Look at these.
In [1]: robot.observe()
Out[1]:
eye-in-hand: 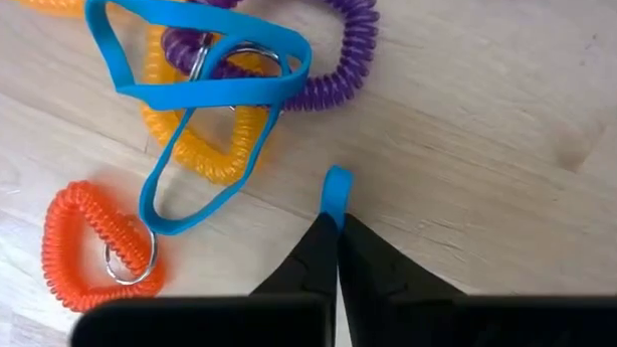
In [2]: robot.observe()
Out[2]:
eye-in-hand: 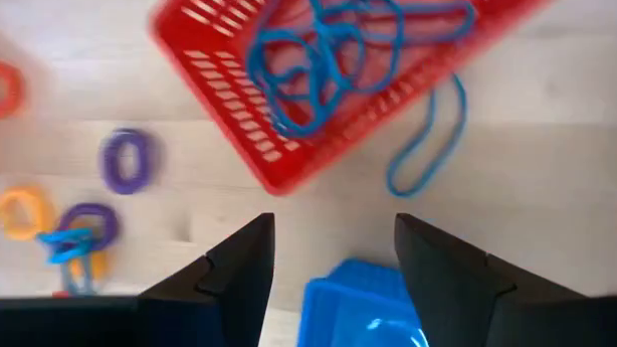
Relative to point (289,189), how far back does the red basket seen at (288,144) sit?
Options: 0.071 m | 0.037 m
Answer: 0.037 m
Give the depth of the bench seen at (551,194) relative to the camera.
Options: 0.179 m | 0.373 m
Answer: 0.179 m
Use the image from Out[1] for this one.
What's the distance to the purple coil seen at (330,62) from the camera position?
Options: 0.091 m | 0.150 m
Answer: 0.091 m
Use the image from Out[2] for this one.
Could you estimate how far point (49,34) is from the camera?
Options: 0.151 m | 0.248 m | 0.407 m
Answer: 0.248 m
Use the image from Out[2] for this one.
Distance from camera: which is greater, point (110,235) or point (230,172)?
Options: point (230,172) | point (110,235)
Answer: point (110,235)
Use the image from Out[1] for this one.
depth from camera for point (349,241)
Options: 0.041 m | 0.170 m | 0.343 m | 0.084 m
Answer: 0.084 m
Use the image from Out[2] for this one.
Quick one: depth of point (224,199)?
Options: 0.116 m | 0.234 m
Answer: 0.234 m
